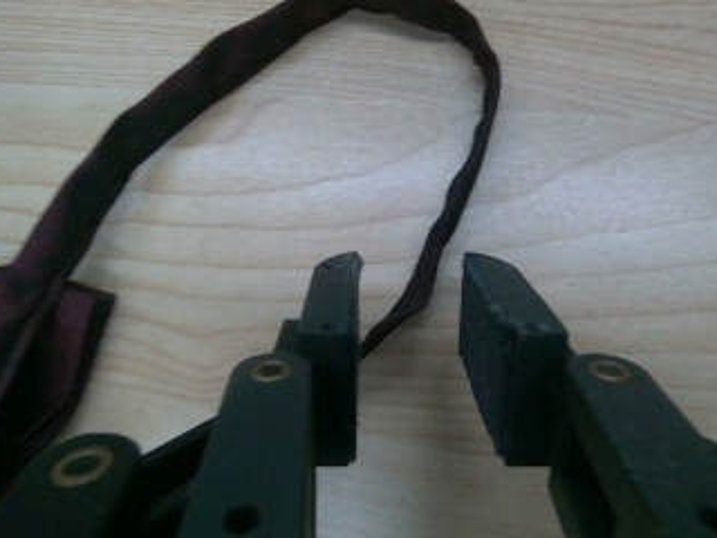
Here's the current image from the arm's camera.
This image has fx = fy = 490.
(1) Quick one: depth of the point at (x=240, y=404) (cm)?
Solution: 6.4 centimeters
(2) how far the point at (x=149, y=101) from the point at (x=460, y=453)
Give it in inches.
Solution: 4.8 inches
